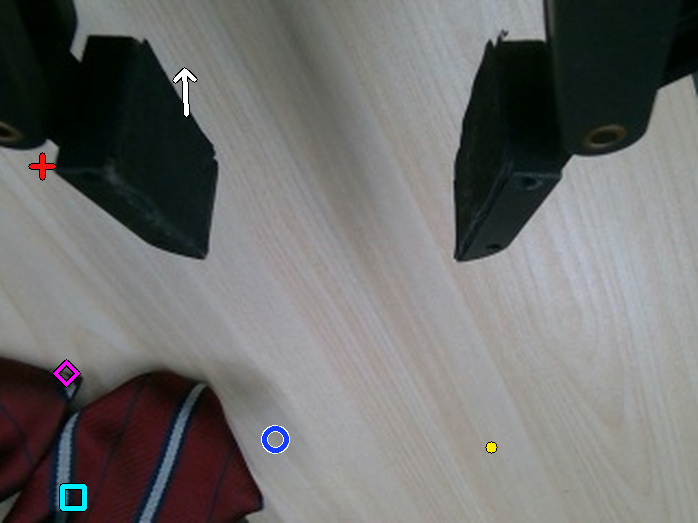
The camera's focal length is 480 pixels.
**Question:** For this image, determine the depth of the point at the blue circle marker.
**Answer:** 7.6 inches

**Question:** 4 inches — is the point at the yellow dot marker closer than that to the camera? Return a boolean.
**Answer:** false

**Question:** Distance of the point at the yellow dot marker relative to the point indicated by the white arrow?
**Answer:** 7.3 inches

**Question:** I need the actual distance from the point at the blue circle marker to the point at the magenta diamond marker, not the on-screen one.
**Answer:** 3.2 inches

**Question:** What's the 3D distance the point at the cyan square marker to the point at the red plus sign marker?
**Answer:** 4.4 inches

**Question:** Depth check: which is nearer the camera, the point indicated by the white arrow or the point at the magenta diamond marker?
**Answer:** the point indicated by the white arrow

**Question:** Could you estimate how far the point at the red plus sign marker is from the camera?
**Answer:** 6.5 inches

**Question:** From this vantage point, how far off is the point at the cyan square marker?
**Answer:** 6.5 inches

